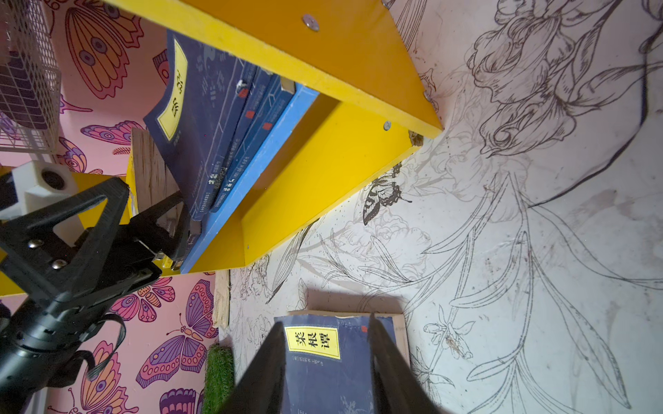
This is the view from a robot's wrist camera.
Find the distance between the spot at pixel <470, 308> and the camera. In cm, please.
Estimated at 19 cm.
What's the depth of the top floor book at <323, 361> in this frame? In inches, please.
That's 11 in.
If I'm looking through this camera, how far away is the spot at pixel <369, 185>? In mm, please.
Looks like 276 mm.
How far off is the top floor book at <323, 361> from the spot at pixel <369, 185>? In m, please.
Straight line: 0.21 m.
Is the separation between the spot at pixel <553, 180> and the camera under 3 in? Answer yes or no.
no
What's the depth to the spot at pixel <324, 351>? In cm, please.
I'd say 28 cm.
